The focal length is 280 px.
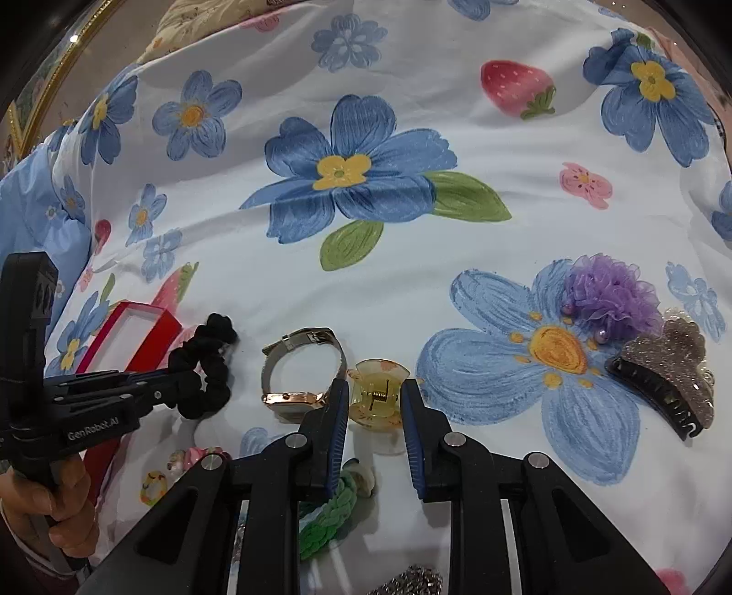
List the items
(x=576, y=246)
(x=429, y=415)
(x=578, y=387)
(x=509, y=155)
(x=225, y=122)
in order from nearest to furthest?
(x=429, y=415), (x=578, y=387), (x=576, y=246), (x=509, y=155), (x=225, y=122)

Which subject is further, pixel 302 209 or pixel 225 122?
pixel 225 122

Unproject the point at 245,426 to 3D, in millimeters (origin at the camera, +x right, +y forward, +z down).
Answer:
(-82, 159, 73)

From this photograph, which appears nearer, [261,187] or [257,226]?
[257,226]

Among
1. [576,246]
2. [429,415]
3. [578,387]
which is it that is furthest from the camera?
[576,246]

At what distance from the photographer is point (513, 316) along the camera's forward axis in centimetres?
17.1

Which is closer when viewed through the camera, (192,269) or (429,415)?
(429,415)

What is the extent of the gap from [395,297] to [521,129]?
1.034 feet

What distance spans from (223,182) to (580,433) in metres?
0.517

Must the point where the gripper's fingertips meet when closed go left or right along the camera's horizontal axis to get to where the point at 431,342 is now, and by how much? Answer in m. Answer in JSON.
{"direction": "right", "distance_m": 0.034}

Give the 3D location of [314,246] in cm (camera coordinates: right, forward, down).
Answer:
(-5.3, 25.4, -6.3)

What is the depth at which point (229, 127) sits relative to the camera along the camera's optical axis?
1.083 feet

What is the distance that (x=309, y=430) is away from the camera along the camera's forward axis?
8.8 centimetres

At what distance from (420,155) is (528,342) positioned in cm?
26.5

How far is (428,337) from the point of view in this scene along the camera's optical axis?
173 mm

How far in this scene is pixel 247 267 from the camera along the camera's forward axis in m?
0.264

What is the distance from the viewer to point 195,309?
252 mm

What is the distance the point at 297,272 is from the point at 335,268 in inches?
1.41

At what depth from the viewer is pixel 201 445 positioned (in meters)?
0.156

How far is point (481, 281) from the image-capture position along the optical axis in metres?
0.196

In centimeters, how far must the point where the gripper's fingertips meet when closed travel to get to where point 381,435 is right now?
3.0

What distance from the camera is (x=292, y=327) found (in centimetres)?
20.1

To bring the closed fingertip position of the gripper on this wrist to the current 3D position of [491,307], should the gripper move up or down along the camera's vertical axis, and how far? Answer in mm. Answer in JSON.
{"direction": "up", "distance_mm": 41}

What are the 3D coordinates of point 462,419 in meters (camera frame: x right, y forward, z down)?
(0.047, 0.133, 0.054)

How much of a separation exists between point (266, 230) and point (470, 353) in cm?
25.5

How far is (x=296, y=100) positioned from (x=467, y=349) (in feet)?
1.343

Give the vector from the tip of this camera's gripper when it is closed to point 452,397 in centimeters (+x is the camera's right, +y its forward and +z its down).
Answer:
(4.2, 1.2, 0.8)
